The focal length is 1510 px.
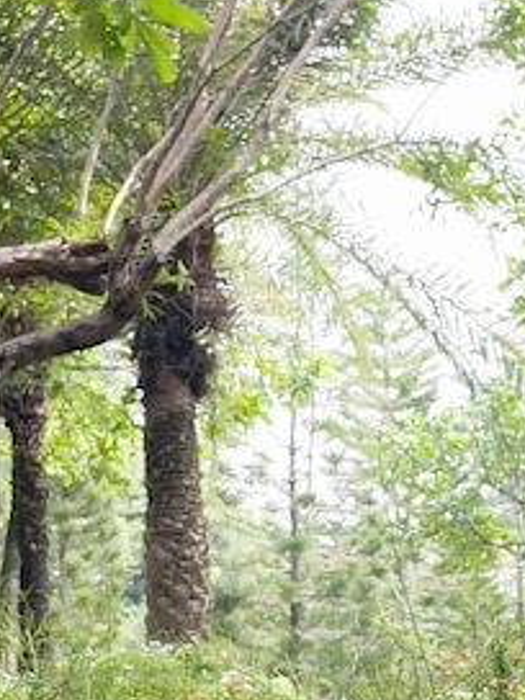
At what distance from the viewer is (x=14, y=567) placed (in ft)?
44.4

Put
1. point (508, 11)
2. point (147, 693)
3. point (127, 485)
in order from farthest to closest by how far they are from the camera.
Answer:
point (127, 485), point (508, 11), point (147, 693)

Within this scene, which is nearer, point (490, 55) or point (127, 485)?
point (490, 55)

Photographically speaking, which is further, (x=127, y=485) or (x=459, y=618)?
(x=127, y=485)

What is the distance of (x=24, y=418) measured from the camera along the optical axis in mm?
12273

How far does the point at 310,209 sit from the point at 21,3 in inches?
95.3

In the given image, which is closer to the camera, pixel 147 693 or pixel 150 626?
pixel 147 693

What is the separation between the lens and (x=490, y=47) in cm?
1063

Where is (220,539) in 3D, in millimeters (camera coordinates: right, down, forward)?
(-564, 2492, 19877)

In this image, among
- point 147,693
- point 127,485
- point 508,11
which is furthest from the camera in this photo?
point 127,485

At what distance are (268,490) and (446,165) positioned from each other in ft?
27.7

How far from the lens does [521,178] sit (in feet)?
34.1

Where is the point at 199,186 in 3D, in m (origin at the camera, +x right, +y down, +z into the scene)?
(-0.42, -1.08, 10.30)

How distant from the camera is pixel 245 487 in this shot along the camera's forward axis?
18270mm

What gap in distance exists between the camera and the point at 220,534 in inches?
777

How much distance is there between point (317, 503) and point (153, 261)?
9793mm

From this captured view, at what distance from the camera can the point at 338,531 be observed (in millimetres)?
16517

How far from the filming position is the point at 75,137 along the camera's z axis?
10484 mm

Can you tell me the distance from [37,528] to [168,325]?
95.3 inches

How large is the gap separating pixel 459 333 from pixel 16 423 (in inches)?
166

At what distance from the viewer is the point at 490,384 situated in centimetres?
962

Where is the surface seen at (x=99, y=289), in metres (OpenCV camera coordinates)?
(-0.91, -0.33, 8.56)

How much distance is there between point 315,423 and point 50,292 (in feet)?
21.6
